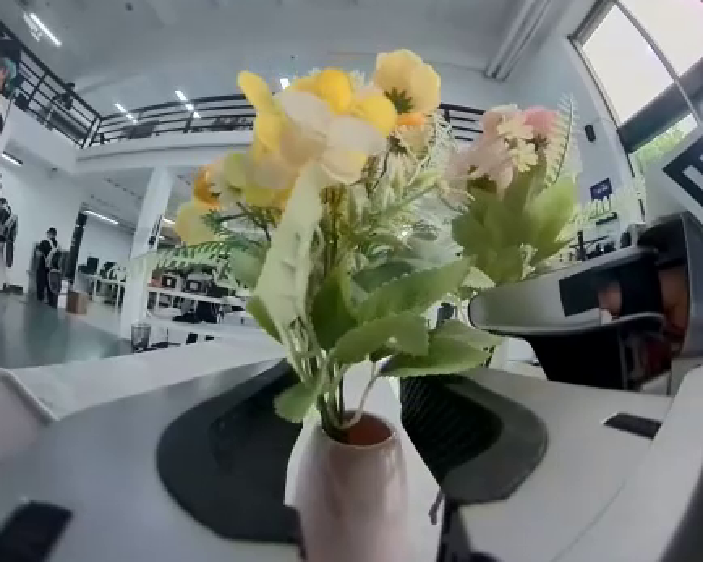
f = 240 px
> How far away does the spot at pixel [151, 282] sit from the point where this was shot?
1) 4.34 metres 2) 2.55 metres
2)
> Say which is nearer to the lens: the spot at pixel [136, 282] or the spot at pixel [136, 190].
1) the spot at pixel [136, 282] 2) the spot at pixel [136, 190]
1)
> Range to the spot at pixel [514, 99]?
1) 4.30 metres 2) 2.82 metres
2)
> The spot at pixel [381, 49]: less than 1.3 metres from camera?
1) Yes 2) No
2)
